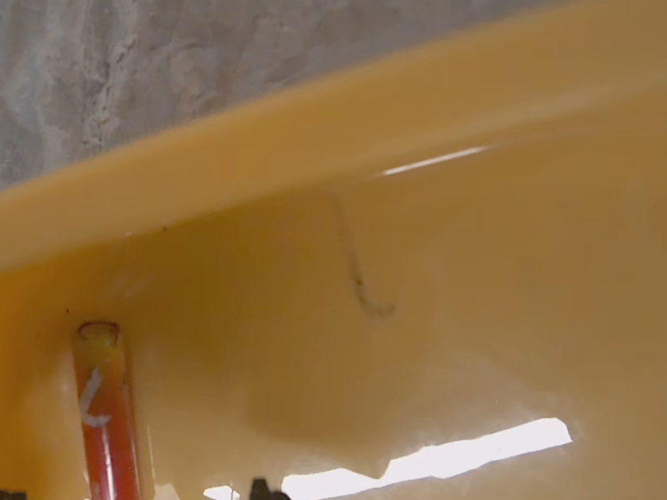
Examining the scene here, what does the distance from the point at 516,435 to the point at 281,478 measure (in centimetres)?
4.1

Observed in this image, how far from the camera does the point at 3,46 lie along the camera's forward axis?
0.290 feet

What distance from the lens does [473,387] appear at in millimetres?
110

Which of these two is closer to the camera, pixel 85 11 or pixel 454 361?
pixel 85 11

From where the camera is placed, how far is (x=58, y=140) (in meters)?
0.095

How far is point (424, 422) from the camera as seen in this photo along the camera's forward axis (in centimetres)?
11.2

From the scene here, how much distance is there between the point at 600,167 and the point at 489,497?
0.184 feet

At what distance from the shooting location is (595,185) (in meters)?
0.101

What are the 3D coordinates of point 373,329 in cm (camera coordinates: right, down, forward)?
(0.5, 1.3, 10.6)

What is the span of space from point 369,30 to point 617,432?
73mm

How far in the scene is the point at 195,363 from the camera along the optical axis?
0.107 meters

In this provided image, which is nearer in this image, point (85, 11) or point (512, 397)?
point (85, 11)

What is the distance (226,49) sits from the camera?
0.302 ft

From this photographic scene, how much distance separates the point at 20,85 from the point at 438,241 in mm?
79

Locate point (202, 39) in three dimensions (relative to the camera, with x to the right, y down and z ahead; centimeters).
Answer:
(-2.2, -3.4, 9.1)

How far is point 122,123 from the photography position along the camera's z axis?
0.095 m

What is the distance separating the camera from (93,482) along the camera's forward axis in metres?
0.105

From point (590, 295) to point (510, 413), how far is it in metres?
0.023

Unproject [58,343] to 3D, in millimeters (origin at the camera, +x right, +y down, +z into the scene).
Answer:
(-53, 18, 101)

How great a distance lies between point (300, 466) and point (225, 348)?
0.084 feet
